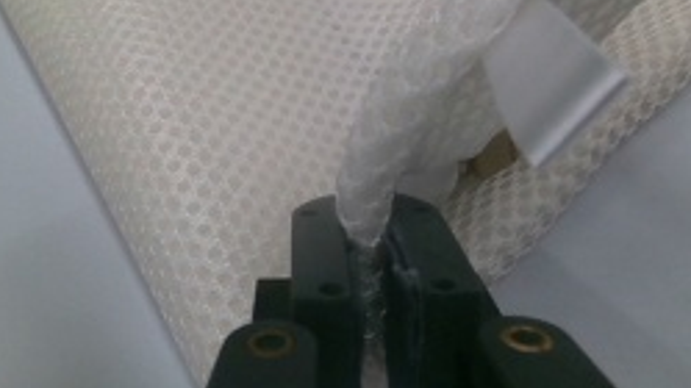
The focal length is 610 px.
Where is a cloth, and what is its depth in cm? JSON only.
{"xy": [248, 31], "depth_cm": 18.5}
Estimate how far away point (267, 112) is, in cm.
16.8
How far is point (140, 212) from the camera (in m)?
0.15
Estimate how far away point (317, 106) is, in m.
0.17
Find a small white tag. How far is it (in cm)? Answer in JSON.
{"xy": [553, 73], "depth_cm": 7.7}
